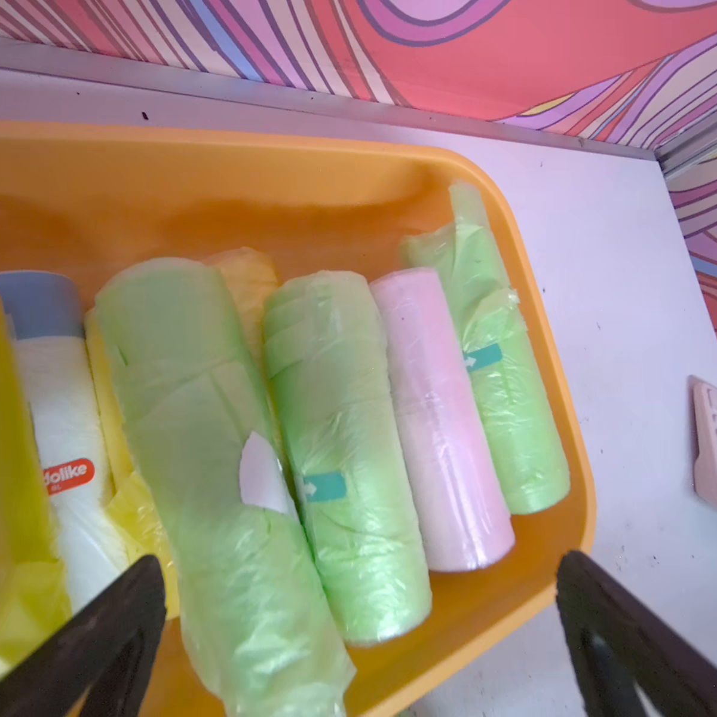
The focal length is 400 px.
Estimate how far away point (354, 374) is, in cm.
16.0
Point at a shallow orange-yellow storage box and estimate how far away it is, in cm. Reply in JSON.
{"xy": [73, 200], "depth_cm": 18.6}
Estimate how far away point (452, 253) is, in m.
0.214
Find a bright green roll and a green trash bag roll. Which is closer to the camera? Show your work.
Bright green roll: pixel (460, 250), depth ~ 21.3 cm
Green trash bag roll: pixel (257, 625), depth ~ 12.8 cm
Comparison: 12.8 < 21.3
Answer: green trash bag roll
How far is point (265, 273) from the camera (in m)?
0.199
